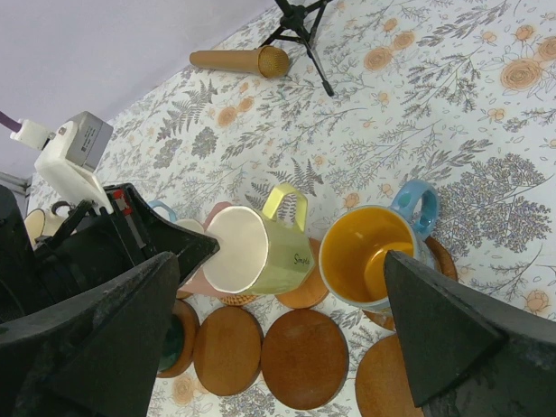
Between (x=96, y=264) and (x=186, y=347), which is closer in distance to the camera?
(x=96, y=264)

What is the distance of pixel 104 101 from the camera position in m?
0.845

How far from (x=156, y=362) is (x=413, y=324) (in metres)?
0.083

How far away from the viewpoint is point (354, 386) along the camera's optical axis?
412mm

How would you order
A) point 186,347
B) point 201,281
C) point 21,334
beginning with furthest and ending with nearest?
point 186,347 > point 201,281 > point 21,334

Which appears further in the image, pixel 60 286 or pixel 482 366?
pixel 60 286

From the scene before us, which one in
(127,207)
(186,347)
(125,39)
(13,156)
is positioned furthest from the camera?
(13,156)

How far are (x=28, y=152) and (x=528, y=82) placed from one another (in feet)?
3.345

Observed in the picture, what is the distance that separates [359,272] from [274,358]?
15.0cm

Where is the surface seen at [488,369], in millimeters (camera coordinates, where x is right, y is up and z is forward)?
(41, -31, 74)

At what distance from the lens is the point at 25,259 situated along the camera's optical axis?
0.753ft

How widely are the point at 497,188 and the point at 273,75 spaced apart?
0.368 meters

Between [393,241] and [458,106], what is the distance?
7.28 inches

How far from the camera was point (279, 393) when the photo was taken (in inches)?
17.42

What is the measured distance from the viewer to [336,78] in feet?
1.862

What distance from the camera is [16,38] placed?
27.15 inches

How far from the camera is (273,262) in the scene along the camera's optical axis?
35.7 cm

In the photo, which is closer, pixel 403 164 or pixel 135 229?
pixel 135 229

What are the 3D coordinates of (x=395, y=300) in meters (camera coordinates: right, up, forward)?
(0.041, -0.032, 0.136)

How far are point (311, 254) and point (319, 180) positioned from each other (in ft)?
0.431

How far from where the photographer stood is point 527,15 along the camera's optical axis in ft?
1.469

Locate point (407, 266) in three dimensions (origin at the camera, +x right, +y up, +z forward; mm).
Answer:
(42, -19, 125)

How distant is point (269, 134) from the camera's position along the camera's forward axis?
600 mm
